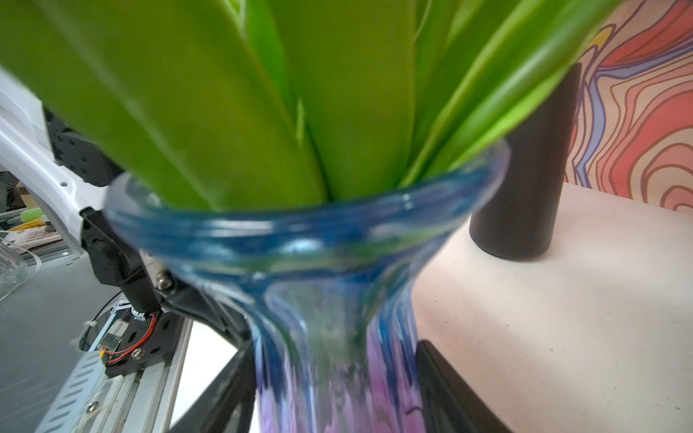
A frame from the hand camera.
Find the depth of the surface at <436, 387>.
about 78 millimetres

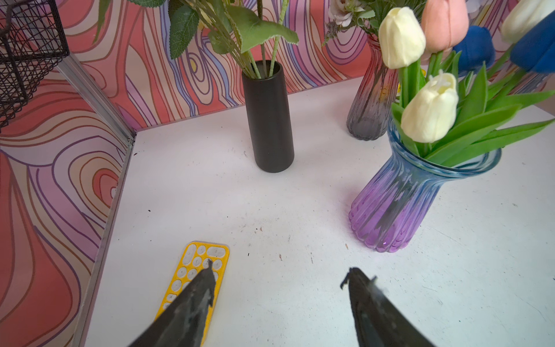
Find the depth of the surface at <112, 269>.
about 362 millimetres

